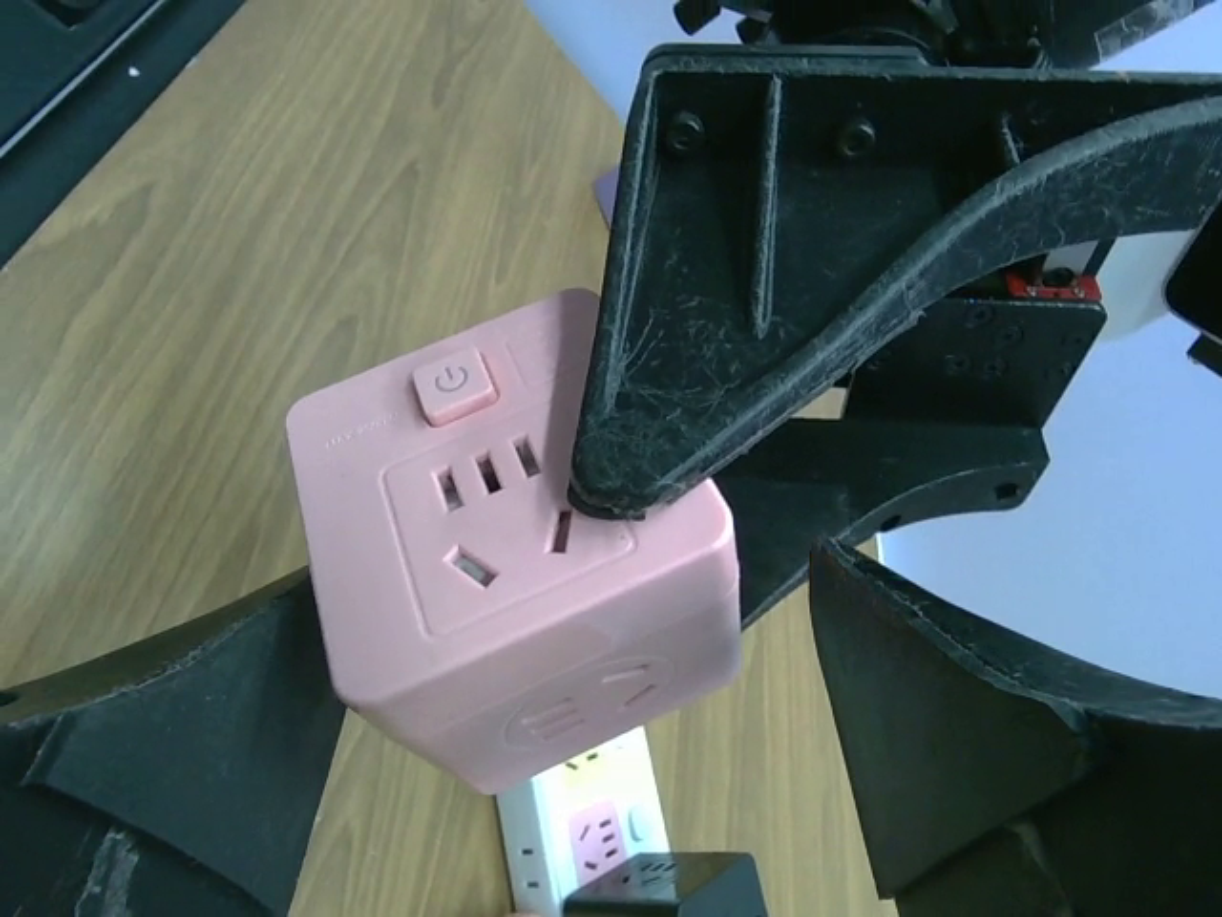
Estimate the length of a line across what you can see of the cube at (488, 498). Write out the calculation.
Actual size: about 7.5 cm
Edge pixels: (424, 347), (595, 746)
Size in the image = sqrt((595 - 424)^2 + (746 - 347)^2) = 434 px
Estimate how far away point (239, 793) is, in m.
0.099
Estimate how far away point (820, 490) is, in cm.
17.8
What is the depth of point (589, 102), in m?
0.603
